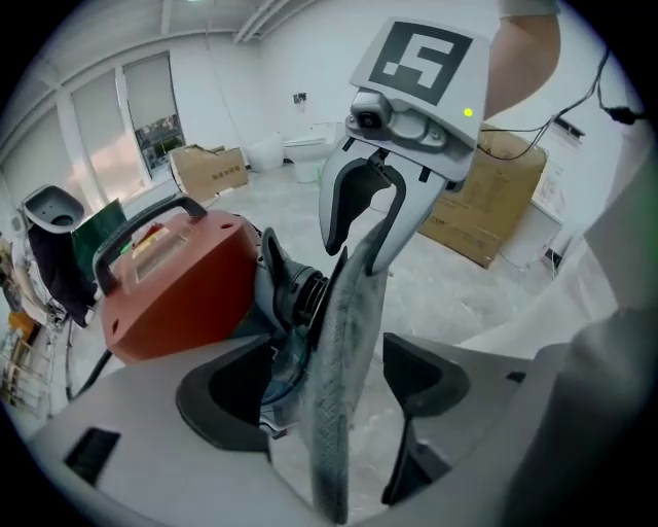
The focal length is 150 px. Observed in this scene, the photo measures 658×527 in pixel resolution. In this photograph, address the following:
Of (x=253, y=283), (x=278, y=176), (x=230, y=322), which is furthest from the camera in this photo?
(x=278, y=176)

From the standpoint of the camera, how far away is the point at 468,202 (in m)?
0.568

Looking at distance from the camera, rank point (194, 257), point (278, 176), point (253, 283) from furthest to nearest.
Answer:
point (278, 176), point (253, 283), point (194, 257)

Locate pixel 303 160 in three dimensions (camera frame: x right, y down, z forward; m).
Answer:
(-0.259, -1.086, 1.477)

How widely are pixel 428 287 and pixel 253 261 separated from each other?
714mm

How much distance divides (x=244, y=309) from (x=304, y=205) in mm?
1201

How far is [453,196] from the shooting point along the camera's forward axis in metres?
0.611

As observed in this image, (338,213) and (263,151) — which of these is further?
(263,151)

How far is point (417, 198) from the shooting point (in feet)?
0.363

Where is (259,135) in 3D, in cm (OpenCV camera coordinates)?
(-138.2, -255.0, 246.9)

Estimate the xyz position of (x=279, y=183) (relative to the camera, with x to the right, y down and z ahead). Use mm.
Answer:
(-588, -935, 1705)

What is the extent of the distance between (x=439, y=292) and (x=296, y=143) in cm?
168.4

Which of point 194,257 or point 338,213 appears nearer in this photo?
point 194,257

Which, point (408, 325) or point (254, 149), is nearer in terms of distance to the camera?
point (408, 325)

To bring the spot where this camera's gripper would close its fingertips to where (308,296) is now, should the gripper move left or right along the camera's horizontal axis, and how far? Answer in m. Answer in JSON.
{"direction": "left", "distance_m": 0.026}

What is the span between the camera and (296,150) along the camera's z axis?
1.354m

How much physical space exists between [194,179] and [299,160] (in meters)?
1.234

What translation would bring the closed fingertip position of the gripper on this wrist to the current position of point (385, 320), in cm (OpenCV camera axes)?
(20.4, 16.8, 42.7)

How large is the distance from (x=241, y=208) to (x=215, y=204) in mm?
485

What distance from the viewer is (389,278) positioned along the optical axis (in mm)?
668

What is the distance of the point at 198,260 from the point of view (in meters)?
0.094

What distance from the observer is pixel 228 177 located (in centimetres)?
162.4

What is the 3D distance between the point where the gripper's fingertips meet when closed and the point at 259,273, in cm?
8.9

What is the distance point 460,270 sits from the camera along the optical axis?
0.665 meters

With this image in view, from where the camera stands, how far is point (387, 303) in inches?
23.02

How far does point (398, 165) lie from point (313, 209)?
1.103 metres

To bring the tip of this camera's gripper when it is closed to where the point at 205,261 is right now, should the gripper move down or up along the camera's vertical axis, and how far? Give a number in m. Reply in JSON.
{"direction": "up", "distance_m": 0.053}
